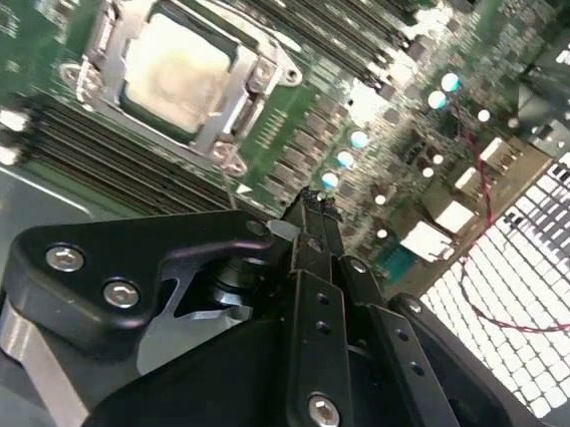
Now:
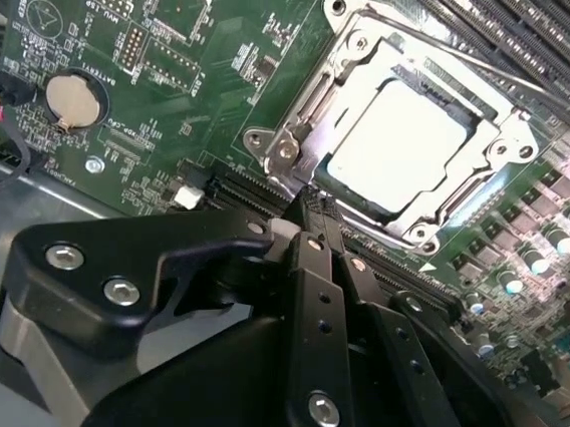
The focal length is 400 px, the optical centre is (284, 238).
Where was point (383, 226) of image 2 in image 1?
[188, 146]
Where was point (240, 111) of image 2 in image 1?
[53, 49]
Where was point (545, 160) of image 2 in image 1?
[311, 84]
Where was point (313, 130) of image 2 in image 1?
[107, 61]
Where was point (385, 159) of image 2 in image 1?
[170, 84]
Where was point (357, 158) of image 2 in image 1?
[148, 84]
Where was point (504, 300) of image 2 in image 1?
hidden
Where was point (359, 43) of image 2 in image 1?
out of view
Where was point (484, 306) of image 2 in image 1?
hidden
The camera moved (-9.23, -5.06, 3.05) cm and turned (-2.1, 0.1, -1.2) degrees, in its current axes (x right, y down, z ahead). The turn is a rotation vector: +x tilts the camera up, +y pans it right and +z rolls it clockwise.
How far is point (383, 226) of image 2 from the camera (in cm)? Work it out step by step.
Match in image 1: (188, 146)
Lens distortion: small
Corrected for the turn = (188, 146) rotated by (2.1, -0.1, 1.2) degrees = (188, 128)
Shift in x = 188 - 383 = -195 px
Pixels from centre = 188 - 284 = -96 px
Depth = (focal length * move right - pixels from centre * move ahead) / shift = (400 * (-9.23) - (-96) * 3.05) / (-195) = (-3692 - (-292.8)) / (-195) = -3399.2 / (-195) = 17.4 cm
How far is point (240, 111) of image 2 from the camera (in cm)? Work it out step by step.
Match in image 1: (53, 49)
Lens distortion: small
Corrected for the turn = (53, 49) rotated by (2.1, -0.1, 1.2) degrees = (52, 26)
Shift in x = 52 - 240 = -188 px
Pixels from centre = 52 - 284 = -232 px
Depth = (focal length * move right - pixels from centre * move ahead) / shift = (400 * (-9.23) - (-232) * 3.05) / (-188) = (-3692 - (-707.6)) / (-188) = -2984.4 / (-188) = 15.9 cm
